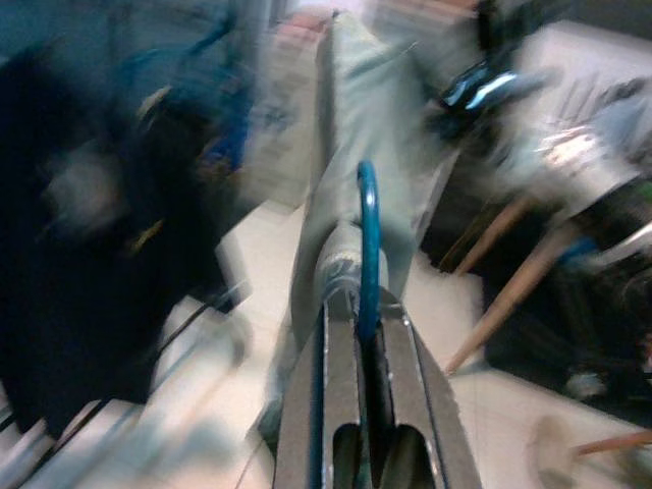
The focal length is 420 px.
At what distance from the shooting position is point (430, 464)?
0.204 ft

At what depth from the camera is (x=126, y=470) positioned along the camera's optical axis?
33.86 inches

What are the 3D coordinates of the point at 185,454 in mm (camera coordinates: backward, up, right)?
(-907, -472, -312)

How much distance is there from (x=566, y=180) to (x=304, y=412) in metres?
0.347

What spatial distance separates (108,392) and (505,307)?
37.28 inches

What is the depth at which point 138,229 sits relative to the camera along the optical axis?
24.21 inches

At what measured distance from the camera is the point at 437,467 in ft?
0.204

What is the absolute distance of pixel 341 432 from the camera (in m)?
0.065

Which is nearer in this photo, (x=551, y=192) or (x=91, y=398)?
(x=551, y=192)

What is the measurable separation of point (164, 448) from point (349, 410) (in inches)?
39.86

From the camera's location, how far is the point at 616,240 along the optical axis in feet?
1.108

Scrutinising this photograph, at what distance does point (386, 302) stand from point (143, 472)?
99.4 centimetres

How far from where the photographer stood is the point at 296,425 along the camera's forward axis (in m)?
0.066

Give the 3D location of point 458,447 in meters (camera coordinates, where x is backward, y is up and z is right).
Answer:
(-0.063, -0.032, 0.020)

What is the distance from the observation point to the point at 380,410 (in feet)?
0.233

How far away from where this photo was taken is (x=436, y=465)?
0.203ft

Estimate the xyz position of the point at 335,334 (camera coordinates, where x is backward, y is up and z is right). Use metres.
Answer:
(-0.078, -0.018, 0.001)

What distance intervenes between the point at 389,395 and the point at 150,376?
83.4 centimetres

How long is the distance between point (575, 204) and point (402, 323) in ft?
1.084
